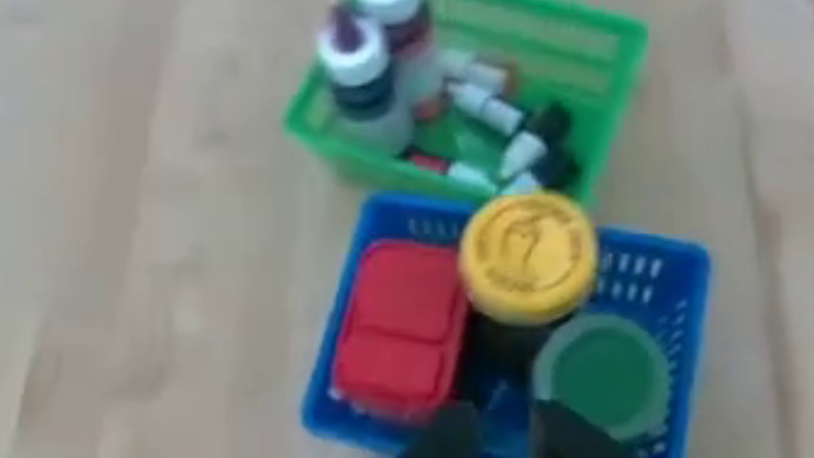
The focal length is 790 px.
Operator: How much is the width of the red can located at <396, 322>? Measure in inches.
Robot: My estimate is 1.9in.
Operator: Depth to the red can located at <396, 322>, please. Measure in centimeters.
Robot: It's roughly 30.5cm from the lens.
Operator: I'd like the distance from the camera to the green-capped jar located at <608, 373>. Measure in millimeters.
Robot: Approximately 263mm.
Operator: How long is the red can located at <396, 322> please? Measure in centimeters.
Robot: I make the red can located at <396, 322> about 6.8cm.
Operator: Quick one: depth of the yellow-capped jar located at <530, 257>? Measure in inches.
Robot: Looks like 11.0in.
